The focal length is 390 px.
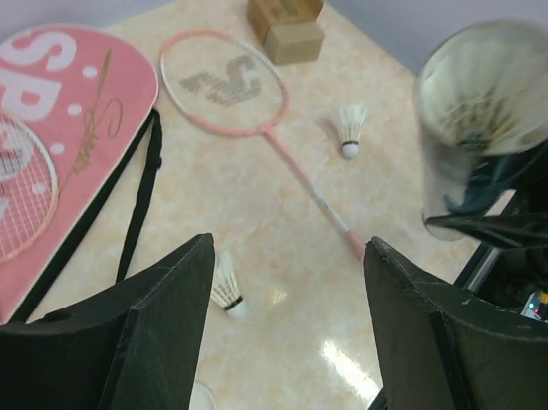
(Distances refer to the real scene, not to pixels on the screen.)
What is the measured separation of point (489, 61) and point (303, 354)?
0.406m

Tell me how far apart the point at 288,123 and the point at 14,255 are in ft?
1.402

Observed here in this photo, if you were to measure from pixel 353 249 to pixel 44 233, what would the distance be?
406 millimetres

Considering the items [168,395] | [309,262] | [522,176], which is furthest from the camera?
[309,262]

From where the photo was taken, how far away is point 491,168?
0.194m

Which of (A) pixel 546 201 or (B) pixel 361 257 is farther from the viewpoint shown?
(B) pixel 361 257

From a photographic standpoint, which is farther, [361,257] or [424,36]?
[424,36]

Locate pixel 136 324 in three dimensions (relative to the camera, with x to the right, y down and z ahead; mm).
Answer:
(-27, 24, 78)

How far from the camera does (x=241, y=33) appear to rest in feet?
2.397

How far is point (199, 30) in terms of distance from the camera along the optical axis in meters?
0.702

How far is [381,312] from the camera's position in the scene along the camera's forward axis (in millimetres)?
119

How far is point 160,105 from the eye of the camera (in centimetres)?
60.9

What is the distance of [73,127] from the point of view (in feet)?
1.778

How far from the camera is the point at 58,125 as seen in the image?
53.9 centimetres

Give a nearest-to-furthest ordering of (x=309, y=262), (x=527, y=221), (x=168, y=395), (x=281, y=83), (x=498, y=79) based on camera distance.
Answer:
(x=168, y=395) < (x=498, y=79) < (x=527, y=221) < (x=309, y=262) < (x=281, y=83)

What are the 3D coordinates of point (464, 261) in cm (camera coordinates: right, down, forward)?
(30.2, 8.9, 60.8)

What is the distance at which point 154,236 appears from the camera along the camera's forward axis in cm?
51.4

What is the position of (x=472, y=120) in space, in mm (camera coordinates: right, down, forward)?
(101, -43, 194)

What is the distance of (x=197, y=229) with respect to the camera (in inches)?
20.98

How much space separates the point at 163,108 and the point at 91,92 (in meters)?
0.105

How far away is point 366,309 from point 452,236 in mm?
202

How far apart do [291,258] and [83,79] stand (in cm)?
40.4
